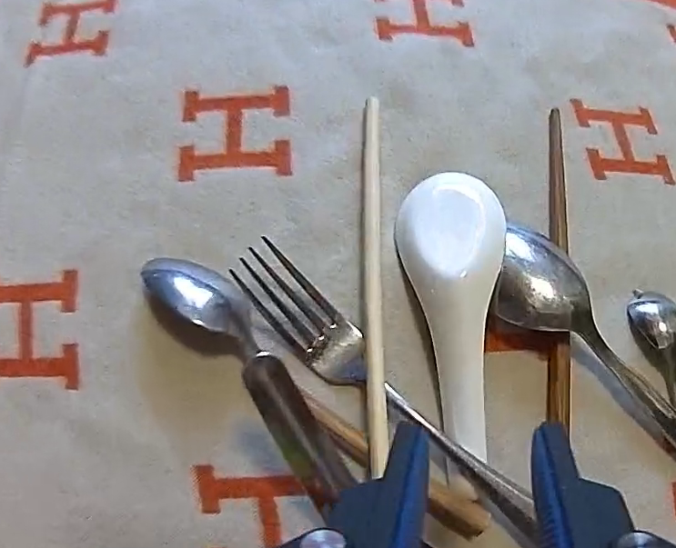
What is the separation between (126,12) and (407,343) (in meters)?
0.209

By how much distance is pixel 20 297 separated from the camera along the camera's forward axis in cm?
19.5

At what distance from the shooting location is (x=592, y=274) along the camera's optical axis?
0.208 meters

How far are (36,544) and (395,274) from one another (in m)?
0.169

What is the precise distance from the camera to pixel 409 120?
0.228m

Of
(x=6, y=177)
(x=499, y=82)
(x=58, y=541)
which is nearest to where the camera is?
(x=58, y=541)

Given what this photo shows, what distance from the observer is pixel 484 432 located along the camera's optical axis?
0.593 feet

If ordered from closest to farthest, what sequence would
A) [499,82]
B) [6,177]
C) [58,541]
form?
[58,541], [6,177], [499,82]

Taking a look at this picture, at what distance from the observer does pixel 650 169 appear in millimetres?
228

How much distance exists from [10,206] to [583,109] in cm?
26.0

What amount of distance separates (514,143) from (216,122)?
126mm

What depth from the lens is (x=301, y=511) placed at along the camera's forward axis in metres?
0.175

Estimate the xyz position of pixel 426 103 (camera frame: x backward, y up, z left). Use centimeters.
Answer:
(-23.1, 7.4, -3.6)

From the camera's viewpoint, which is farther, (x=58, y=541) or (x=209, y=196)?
(x=209, y=196)

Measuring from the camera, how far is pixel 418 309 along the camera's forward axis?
200 millimetres

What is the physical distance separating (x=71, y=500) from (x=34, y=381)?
4.5 cm

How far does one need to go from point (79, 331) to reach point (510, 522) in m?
0.170

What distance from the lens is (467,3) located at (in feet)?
0.838

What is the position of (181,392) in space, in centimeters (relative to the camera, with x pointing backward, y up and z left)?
(-18.7, -4.0, 5.6)

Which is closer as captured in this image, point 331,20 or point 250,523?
point 250,523

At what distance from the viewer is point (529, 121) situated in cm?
23.2

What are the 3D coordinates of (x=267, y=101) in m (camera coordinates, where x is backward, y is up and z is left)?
(-0.228, 0.072, 0.032)

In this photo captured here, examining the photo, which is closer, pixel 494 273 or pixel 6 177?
pixel 494 273
